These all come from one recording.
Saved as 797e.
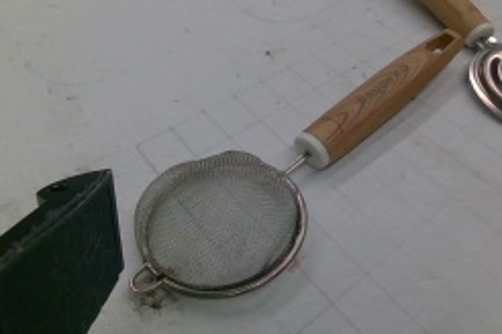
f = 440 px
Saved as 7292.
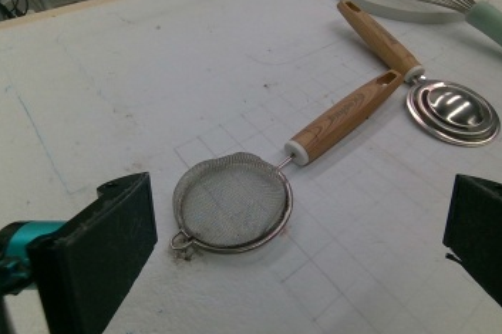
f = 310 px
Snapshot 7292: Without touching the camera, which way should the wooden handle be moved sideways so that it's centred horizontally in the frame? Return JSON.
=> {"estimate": "left"}
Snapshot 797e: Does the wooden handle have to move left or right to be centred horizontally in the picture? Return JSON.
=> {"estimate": "left"}
